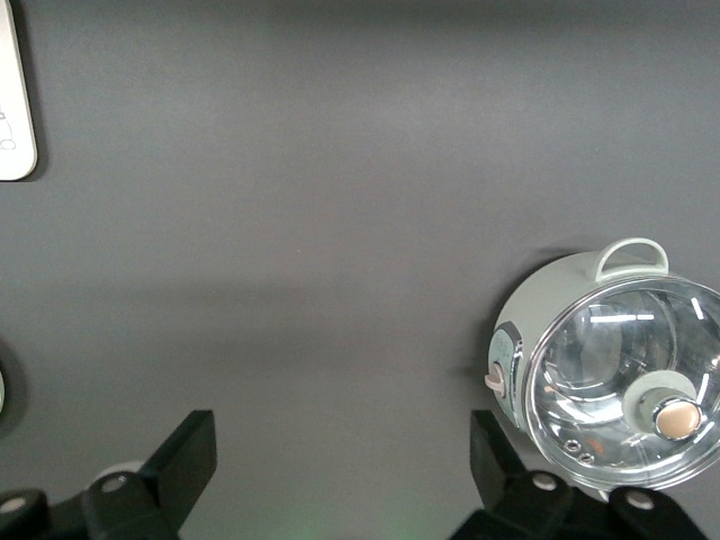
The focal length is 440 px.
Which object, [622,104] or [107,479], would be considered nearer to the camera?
[107,479]

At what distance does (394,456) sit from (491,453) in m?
0.541

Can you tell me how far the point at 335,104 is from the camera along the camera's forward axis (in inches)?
20.09

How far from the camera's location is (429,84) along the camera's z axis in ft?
1.655

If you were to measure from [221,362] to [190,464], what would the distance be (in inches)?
18.93

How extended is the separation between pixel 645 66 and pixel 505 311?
1.063 ft

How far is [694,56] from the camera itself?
0.495m

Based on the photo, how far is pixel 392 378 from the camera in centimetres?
59.1

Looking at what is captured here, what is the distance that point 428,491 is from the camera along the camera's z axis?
632 mm

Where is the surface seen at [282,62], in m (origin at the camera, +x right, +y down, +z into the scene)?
(-0.092, -0.242, 0.500)

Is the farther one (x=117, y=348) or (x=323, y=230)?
(x=117, y=348)

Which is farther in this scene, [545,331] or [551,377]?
[551,377]

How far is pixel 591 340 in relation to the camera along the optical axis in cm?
52.2

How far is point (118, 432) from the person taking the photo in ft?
2.014

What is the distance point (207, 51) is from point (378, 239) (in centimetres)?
29.6

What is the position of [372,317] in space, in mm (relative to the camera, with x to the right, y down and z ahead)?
(13, 60, 571)

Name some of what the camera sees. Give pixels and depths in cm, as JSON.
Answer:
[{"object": "table", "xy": [338, 270], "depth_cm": 55.7}]

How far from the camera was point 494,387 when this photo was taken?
1.643 feet
